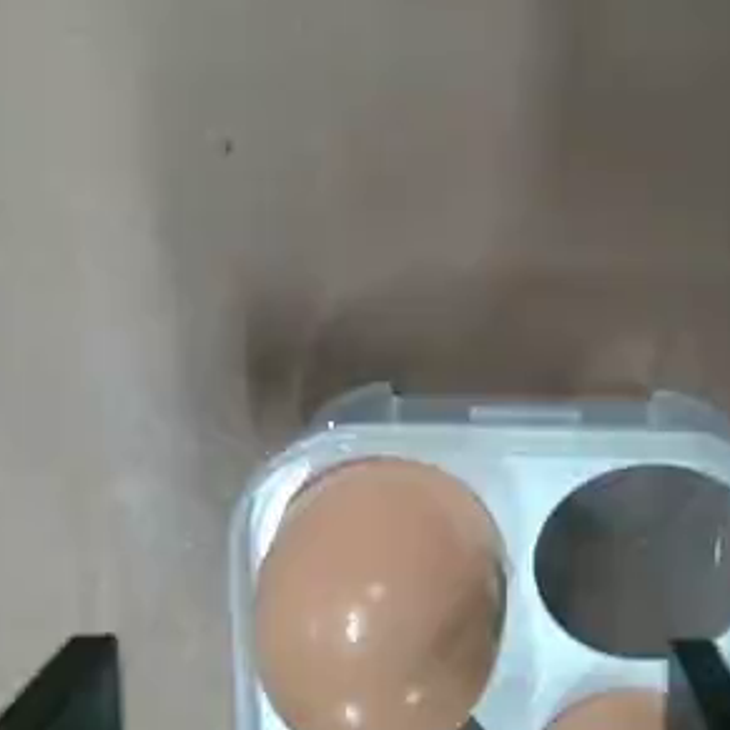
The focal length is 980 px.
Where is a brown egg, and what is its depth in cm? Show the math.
Location: (382, 593)
Endpoints: (257, 612), (502, 612)
Span in pixels = 502 - 257 = 245 px
Actual span ≈ 3.9 cm
Depth = focal length * actual span / span in pixels = 980 * 3.9 / 245 = 15.6 cm
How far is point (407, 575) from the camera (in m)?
0.147
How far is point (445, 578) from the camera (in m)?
0.150
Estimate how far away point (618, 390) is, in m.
0.196
